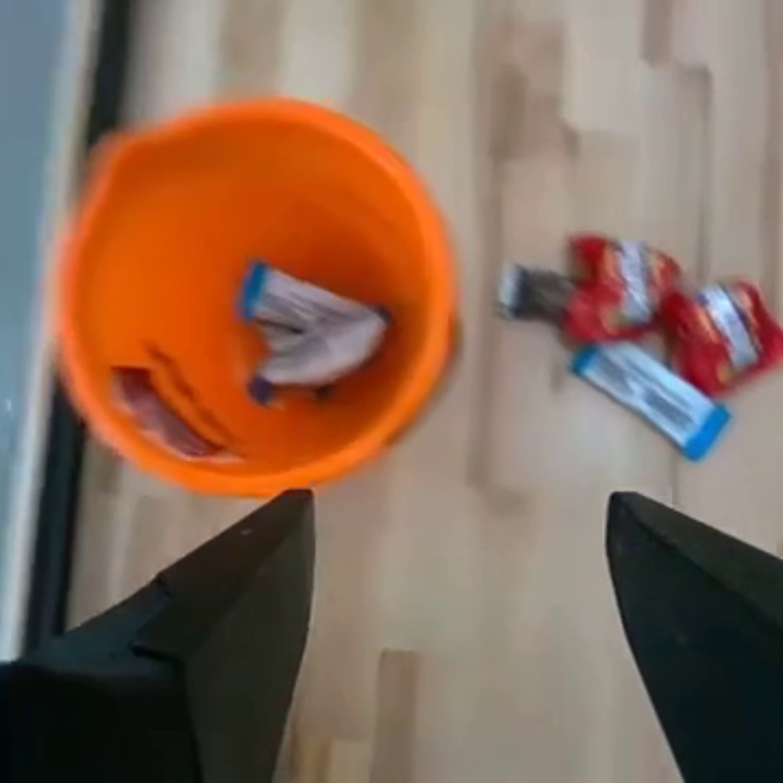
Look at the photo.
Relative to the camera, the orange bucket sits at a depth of 33.3 cm.
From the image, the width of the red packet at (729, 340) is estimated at 5.6 cm.
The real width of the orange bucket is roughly 16.4 cm.
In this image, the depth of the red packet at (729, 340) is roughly 39.1 cm.
